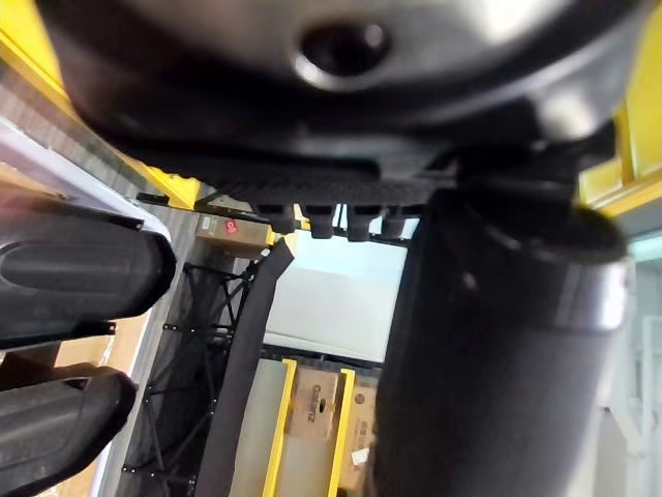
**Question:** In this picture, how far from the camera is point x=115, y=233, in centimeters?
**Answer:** 38.5

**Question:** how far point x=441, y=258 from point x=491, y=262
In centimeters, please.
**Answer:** 0.8

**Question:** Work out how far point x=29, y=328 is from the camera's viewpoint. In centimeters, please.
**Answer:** 29.3

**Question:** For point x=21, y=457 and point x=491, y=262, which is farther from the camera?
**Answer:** point x=21, y=457

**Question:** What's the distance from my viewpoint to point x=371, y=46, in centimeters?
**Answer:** 3.8

